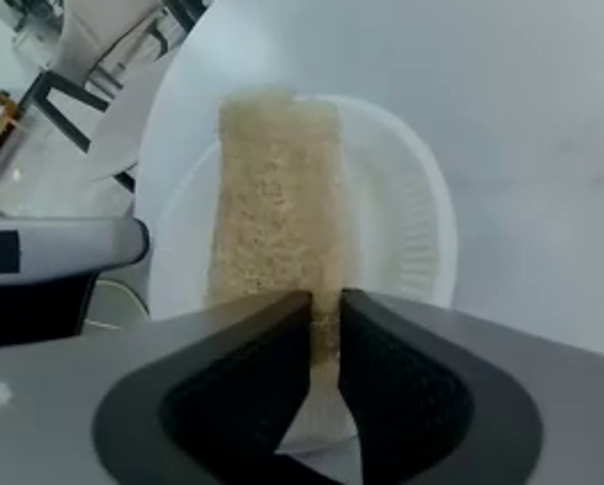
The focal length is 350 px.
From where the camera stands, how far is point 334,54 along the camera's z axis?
0.191 m

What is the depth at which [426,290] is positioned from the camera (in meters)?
0.120

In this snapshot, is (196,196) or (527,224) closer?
(527,224)

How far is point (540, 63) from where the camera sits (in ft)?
0.392

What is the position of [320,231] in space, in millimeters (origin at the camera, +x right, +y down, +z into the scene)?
(6, -4, 118)

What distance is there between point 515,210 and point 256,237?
9.2cm

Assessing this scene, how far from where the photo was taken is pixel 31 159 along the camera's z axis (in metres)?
3.507

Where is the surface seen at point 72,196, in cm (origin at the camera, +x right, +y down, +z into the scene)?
(-176.5, -25.9, 246.6)

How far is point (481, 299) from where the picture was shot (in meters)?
0.111

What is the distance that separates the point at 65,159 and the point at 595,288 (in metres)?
3.694

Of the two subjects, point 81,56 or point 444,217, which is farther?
point 81,56

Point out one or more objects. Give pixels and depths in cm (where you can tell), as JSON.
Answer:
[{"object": "sponge", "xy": [279, 205], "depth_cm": 11.8}, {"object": "plate", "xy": [396, 205]}]

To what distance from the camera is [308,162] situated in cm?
11.6

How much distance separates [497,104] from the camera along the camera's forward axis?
12.6 cm

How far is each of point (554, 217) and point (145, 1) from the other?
101.7 centimetres

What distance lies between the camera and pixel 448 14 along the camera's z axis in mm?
154

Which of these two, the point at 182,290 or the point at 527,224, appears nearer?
the point at 527,224

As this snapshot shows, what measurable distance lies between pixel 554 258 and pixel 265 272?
0.096 metres
